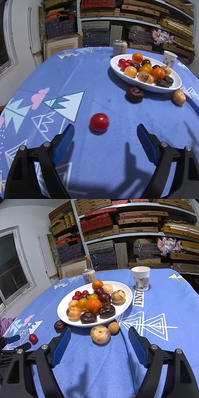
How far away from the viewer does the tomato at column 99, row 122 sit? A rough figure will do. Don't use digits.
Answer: Six inches
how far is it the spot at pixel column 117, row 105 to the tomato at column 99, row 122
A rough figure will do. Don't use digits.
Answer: Three inches
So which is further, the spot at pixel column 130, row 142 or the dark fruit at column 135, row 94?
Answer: The dark fruit at column 135, row 94
